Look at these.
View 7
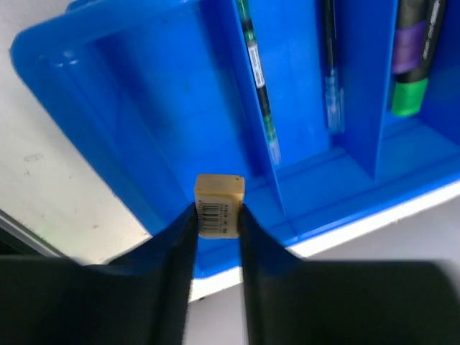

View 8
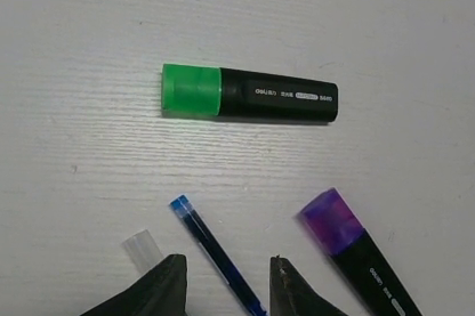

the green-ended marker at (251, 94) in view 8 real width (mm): 26
